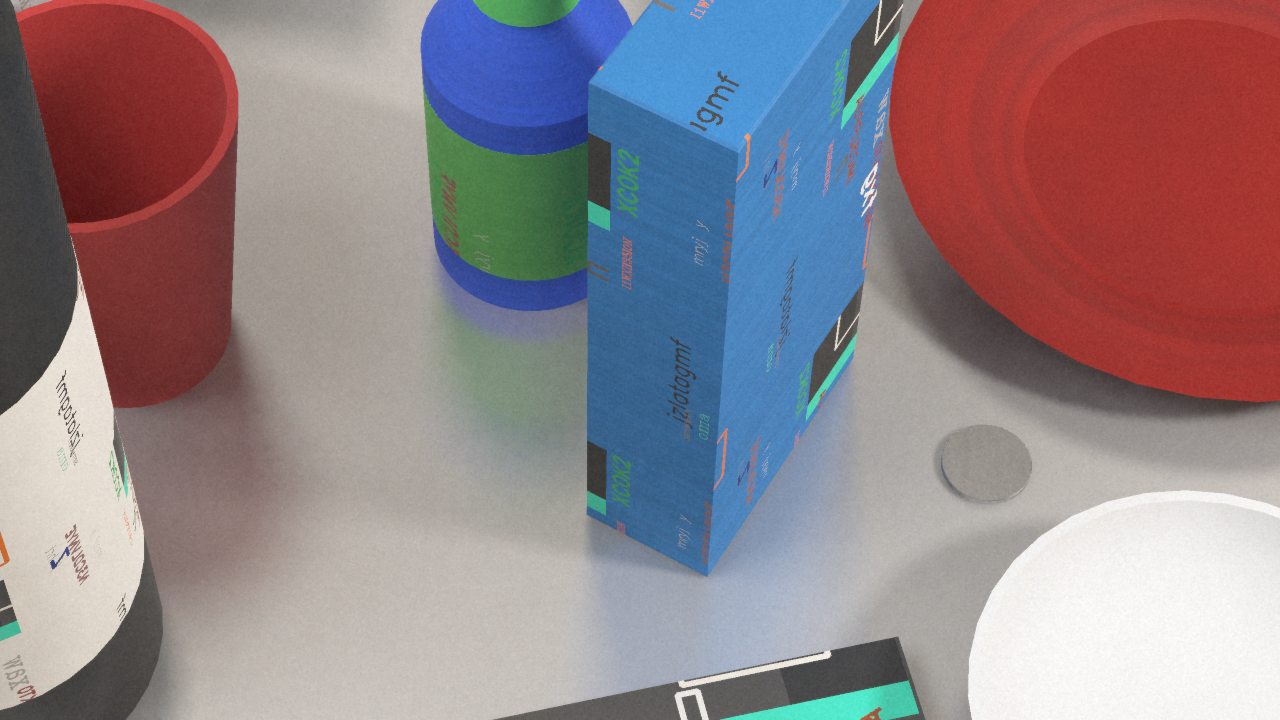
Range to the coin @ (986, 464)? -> In camera coordinates, the coin @ (986, 464) has a depth of 78.6 cm.
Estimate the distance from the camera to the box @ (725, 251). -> Seen from the camera, the box @ (725, 251) lies at a depth of 64.5 cm.
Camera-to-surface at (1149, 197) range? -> From the viewpoint of this photo, the surface at (1149, 197) is 83.6 cm away.
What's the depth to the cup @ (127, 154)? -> The depth of the cup @ (127, 154) is 79.1 cm.
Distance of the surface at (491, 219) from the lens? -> Looking through the camera, the surface at (491, 219) is about 78.2 cm away.
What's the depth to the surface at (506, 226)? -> The surface at (506, 226) sits 78.2 cm from the camera.
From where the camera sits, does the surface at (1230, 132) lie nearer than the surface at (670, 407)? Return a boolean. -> false
